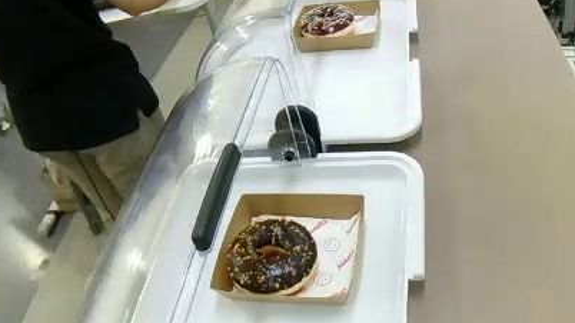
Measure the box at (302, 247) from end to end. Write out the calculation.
Physical size ≈ 14.7 cm
Opposite edges: (222, 244), (361, 250)
Size in the image = √((361 − 222)² + (250 − 244)²) = 139 px
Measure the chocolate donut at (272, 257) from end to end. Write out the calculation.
Physical size ≈ 9.1 cm
Opposite edges: (228, 256), (316, 256)
Size in the image = 316 − 228 = 88 px
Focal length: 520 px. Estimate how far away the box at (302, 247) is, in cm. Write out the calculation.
Depth = focal length × physical size / size in the image = 520 × 14.7 / 139 = 55.0 cm
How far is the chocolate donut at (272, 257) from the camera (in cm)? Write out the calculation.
Depth = focal length × physical size / size in the image = 520 × 9.1 / 88 = 53.8 cm
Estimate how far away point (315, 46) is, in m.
0.811
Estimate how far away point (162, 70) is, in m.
2.688
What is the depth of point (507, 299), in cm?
48.6
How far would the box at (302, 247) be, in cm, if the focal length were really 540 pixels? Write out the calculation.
Depth = focal length × physical size / size in the image = 540 × 14.7 / 139 = 57.1 cm
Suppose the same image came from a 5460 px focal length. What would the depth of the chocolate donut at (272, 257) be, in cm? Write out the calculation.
Depth = focal length × physical size / size in the image = 5460 × 9.1 / 88 = 564.6 cm
